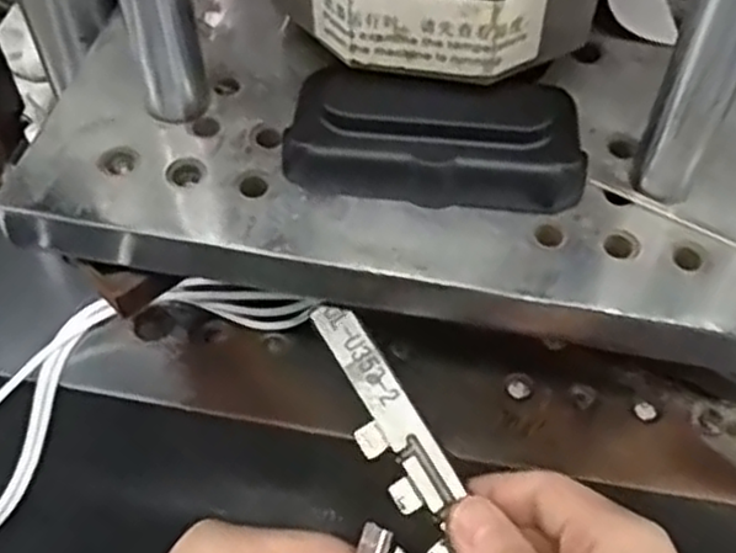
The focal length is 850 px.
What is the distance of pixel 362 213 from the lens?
30.7 centimetres

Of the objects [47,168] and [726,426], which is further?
[726,426]

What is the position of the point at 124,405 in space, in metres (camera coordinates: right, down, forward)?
(-0.110, 0.059, 0.396)

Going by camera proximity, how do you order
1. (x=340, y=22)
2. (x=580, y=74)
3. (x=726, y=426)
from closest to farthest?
(x=340, y=22), (x=580, y=74), (x=726, y=426)

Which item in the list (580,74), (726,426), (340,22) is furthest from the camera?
(726,426)

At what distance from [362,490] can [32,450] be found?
0.14 meters

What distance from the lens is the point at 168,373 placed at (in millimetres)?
407

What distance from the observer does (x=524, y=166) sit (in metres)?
0.30

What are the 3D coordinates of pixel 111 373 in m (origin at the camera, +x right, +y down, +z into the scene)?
(-0.121, 0.046, 0.412)

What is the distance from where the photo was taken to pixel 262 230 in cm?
30.4

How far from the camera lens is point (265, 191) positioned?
1.031ft

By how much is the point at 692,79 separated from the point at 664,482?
0.622 ft

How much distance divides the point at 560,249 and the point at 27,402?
0.817 ft

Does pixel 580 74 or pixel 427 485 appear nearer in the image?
pixel 427 485

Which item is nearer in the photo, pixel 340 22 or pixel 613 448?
pixel 340 22

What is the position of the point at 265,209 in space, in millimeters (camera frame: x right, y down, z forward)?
(-37, -24, 310)

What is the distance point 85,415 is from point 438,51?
0.23 metres

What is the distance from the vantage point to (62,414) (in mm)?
394

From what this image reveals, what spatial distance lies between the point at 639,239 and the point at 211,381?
0.21m

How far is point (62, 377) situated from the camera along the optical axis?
406 millimetres

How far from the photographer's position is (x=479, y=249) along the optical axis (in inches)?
11.85

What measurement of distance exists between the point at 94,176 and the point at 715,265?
0.23 m

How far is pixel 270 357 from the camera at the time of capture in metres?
0.41
